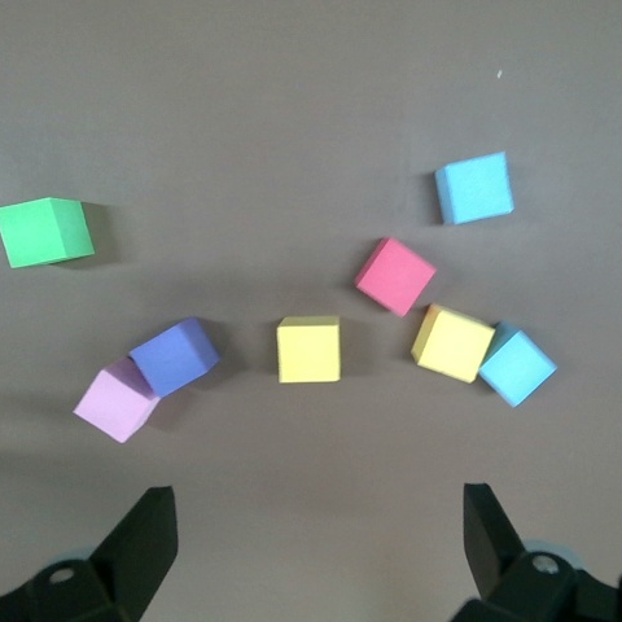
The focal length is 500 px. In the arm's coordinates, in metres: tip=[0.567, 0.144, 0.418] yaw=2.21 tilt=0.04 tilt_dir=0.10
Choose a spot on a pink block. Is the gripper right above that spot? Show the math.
Pink block: at (394, 275)
Where the gripper would land: (346, 311)
Gap right in the picture ≈ 0.050 m
Gap up in the picture ≈ 0.046 m
Picture right, in the arm's axes = (cos(yaw), sin(yaw)) = (cos(2.21), sin(2.21)) = (-0.597, 0.803)
Picture up, in the arm's axes = (-sin(yaw), cos(yaw)) = (-0.803, -0.597)
Move = gap right × picture right + gap up × picture up = 0.050 × (-0.597, 0.803) + 0.046 × (-0.803, -0.597) = (-0.067, 0.013) m
New position = tip + move = (0.567, 0.144) + (-0.067, 0.013) = (0.500, 0.157) m
Distance to move = √((-0.067)² + 0.013²) = 0.068 m
Lined up (within 0.02 m)? 0.068 ≥ 0.02, so no
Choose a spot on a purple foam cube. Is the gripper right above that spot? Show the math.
Purple foam cube: at (182, 353)
Where the gripper would land: (346, 311)
Gap right in the picture ≈ -0.172 m
Gap up in the picture ≈ -0.033 m
Picture right, in the arm's axes = (cos(yaw), sin(yaw)) = (cos(2.21), sin(2.21)) = (-0.597, 0.803)
Picture up, in the arm's axes = (-sin(yaw), cos(yaw)) = (-0.803, -0.597)
Move = gap right × picture right + gap up × picture up = -0.172 × (-0.597, 0.803) + (-0.033) × (-0.803, -0.597) = (0.129, -0.118) m
New position = tip + move = (0.567, 0.144) + (0.129, -0.118) = (0.696, 0.026) m
Distance to move = √(0.129² + (-0.118)²) = 0.175 m
Lined up (within 0.02 m)? 0.175 ≥ 0.02, so no
